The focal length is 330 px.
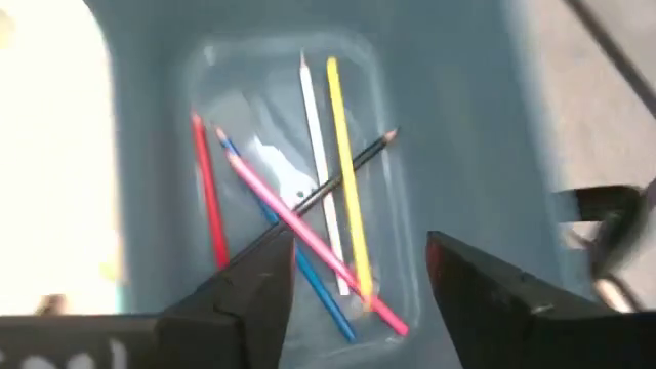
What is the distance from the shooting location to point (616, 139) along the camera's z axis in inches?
51.65

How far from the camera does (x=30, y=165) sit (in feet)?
0.69

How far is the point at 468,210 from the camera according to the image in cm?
18.6

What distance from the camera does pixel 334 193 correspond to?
0.781ft

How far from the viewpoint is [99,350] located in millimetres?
36

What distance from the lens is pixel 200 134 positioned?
0.23 m

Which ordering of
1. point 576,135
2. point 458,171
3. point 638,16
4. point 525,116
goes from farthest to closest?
point 638,16, point 576,135, point 458,171, point 525,116

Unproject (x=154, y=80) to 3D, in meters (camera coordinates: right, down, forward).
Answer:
(-0.104, -0.063, 0.197)

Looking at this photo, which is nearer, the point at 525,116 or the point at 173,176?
the point at 525,116

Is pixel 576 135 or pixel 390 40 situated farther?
pixel 576 135

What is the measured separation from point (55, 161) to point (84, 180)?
0.87 inches

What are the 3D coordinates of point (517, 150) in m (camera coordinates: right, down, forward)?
(0.086, -0.017, 0.151)

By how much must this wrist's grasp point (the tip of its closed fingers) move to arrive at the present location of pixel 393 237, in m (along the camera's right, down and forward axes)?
(0.036, 0.018, 0.130)

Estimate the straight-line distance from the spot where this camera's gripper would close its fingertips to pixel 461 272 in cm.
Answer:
3.5

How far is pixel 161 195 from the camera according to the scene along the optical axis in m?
0.19

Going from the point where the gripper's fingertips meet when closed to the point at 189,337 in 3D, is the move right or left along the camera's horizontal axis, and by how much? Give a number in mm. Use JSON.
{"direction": "left", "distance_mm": 29}

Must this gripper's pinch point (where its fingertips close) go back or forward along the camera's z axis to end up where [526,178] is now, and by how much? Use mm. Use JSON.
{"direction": "forward", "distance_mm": 39}

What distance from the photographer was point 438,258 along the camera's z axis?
96 millimetres

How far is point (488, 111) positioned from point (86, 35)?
10.35 inches

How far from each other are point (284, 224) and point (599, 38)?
5.770ft

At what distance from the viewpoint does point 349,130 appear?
245 mm

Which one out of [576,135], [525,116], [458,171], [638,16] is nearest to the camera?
[525,116]

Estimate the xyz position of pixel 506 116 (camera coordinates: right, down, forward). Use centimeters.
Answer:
(8.3, -3.3, 15.4)

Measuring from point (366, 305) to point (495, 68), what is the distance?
0.16 m

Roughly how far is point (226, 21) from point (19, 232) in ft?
0.61

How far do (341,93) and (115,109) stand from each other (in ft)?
0.48
